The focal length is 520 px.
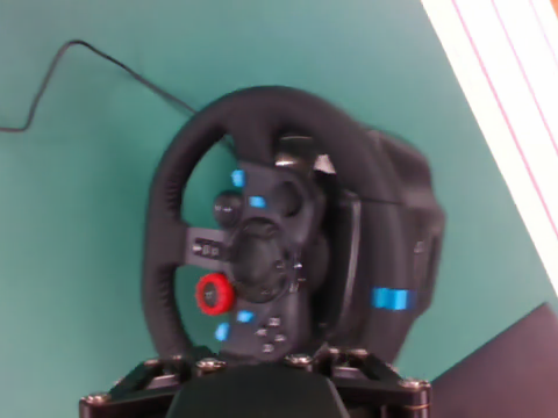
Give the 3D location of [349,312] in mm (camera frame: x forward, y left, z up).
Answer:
(440, -59, -87)

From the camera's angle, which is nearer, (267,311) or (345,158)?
(345,158)

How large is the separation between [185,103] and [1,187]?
0.214 meters

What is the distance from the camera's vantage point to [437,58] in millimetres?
594

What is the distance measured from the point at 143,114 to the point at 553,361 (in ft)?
1.846

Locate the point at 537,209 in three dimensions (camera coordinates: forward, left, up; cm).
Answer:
(63.1, -30.4, -0.1)

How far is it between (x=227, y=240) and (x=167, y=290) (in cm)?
8.7

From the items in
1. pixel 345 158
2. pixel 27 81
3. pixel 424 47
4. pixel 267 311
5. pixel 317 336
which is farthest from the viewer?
pixel 424 47

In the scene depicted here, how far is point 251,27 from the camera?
565 mm

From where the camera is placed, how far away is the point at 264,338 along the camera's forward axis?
406 mm

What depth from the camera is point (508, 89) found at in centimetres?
61.2

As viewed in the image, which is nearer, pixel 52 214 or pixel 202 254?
pixel 202 254

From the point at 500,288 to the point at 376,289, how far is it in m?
0.367

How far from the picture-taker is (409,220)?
336 mm

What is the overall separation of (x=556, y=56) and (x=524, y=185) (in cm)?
15.0

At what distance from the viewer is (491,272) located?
2.065 feet

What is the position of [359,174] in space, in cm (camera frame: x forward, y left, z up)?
(33.7, -5.1, 2.2)

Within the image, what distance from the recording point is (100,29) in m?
0.547

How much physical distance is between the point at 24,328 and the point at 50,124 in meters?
0.224

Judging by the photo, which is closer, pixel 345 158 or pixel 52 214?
pixel 345 158

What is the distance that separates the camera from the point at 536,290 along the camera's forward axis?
63.9cm

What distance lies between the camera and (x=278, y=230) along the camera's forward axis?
1.320 feet

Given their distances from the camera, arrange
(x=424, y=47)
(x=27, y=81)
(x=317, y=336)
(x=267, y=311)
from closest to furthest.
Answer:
(x=267, y=311) → (x=317, y=336) → (x=27, y=81) → (x=424, y=47)
